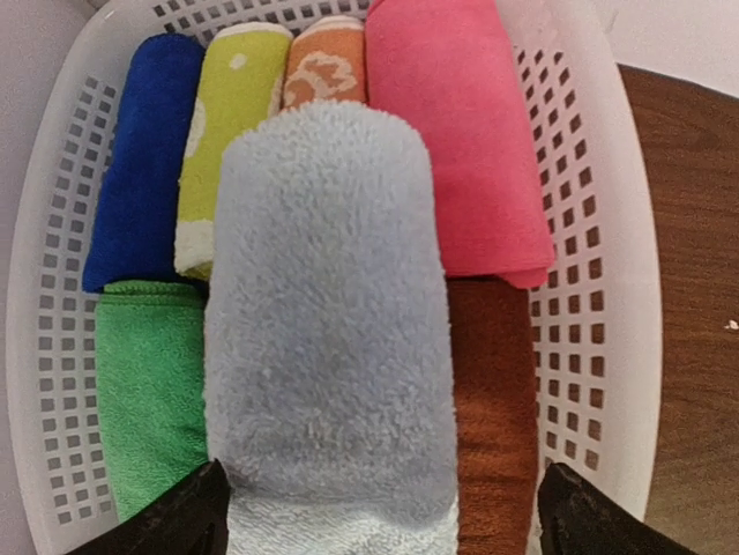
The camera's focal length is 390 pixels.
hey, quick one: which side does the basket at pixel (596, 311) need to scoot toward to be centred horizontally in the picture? left
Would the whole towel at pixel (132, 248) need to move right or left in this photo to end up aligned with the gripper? right
